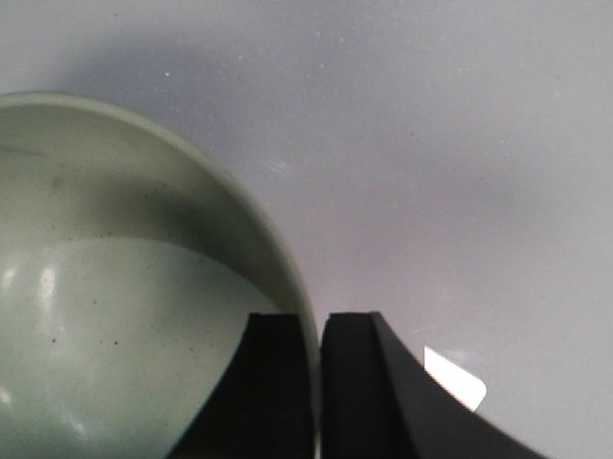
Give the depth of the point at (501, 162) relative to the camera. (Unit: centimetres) 17.5 cm
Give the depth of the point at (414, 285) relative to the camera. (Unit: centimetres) 18.2 cm
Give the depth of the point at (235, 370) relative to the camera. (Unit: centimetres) 9.0 cm
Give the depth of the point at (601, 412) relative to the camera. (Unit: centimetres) 17.7 cm
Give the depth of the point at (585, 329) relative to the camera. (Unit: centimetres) 17.6 cm
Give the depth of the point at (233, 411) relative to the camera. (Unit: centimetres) 7.9 cm
